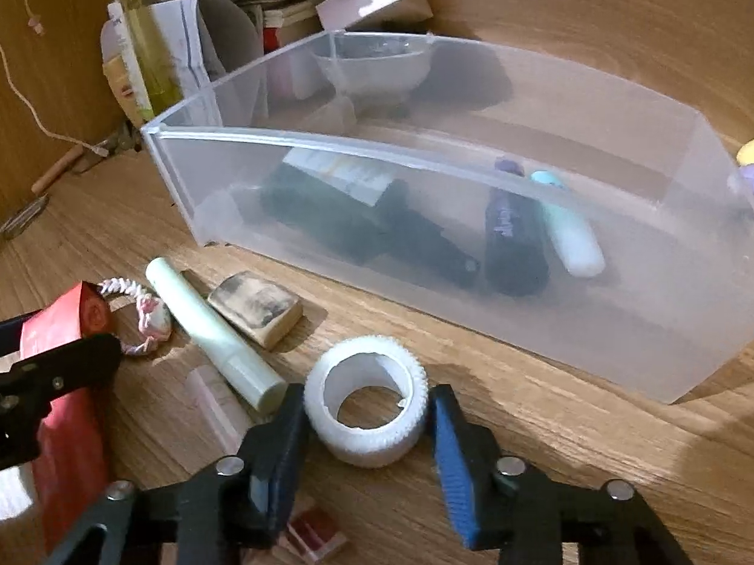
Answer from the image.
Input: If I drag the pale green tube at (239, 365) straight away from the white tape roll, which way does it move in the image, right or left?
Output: left
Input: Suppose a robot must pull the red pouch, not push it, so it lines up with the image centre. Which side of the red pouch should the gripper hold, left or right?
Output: right
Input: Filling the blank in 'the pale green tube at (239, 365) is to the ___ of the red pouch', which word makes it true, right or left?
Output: right
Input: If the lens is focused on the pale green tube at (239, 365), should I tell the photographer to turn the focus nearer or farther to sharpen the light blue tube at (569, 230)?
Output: nearer
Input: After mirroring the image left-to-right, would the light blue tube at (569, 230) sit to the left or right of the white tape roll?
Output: left
